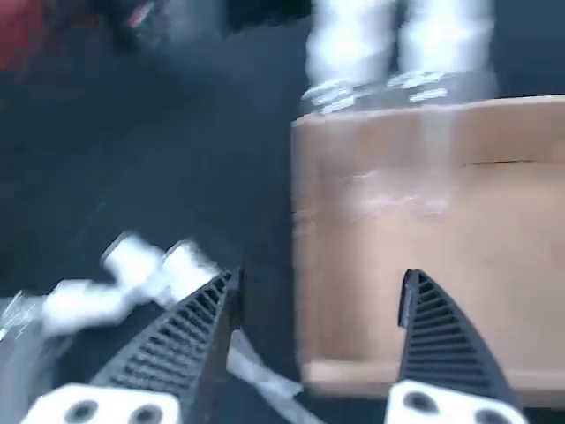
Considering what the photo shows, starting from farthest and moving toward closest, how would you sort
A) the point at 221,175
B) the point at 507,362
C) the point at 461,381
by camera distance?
the point at 221,175 → the point at 507,362 → the point at 461,381

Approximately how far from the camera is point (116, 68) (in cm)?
33.2

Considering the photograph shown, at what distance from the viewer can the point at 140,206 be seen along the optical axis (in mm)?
268

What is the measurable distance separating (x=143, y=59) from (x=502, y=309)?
31.3 centimetres

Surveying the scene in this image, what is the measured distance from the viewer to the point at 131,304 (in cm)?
23.4

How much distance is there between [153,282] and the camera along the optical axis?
23.3cm

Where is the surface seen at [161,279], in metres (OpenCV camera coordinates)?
(-0.067, 0.041, 0.233)

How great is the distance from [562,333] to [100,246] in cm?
26.0

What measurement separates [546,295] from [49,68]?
1.296 feet

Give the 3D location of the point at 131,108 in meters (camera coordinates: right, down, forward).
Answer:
(-0.112, -0.077, 0.309)

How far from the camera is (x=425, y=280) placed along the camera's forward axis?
123 mm

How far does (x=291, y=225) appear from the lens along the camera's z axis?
23.9cm

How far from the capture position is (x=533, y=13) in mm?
294

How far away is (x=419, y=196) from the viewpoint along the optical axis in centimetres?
23.7

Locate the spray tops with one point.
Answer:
[145, 274]

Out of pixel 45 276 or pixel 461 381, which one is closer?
pixel 461 381

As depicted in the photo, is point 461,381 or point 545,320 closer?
point 461,381

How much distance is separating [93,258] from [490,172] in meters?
0.247
